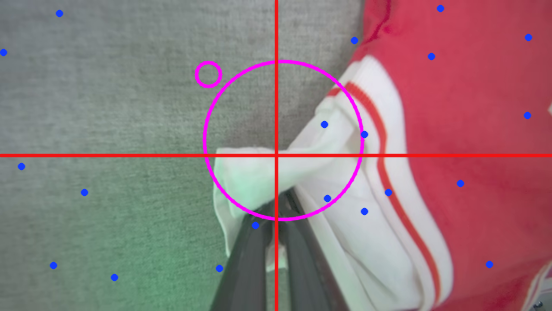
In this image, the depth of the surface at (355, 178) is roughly 10.4 centimeters.
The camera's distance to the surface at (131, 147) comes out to 8.3 centimeters.
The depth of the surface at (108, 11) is 7.0 centimeters.
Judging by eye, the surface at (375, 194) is 10.3 centimeters from the camera.
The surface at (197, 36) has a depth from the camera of 7.9 centimeters.
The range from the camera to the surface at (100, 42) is 7.2 centimeters.
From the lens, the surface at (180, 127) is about 8.5 centimeters away.
